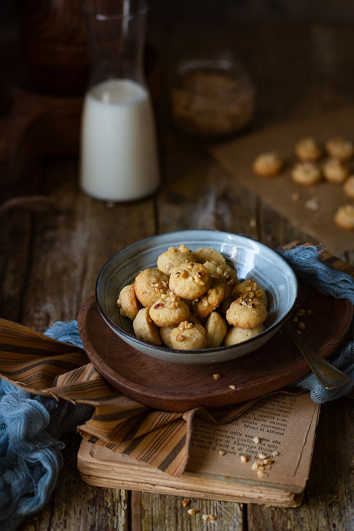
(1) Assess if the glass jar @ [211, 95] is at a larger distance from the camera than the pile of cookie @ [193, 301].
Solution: yep
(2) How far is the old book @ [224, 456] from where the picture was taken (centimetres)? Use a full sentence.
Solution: In this image, the depth of the old book @ [224, 456] is roughly 58.7 cm.
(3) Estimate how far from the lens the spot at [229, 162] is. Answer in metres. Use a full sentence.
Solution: Along the camera's viewing axis, the spot at [229, 162] is 1.001 m out.
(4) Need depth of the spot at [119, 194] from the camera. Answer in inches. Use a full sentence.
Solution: In this image, the depth of the spot at [119, 194] is roughly 36.3 in.
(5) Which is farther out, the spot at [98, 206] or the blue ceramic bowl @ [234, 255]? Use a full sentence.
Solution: Comparing the spot at [98, 206] with the blue ceramic bowl @ [234, 255], the object at greater depth is the spot at [98, 206].
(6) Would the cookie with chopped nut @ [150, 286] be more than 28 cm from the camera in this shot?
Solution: yep
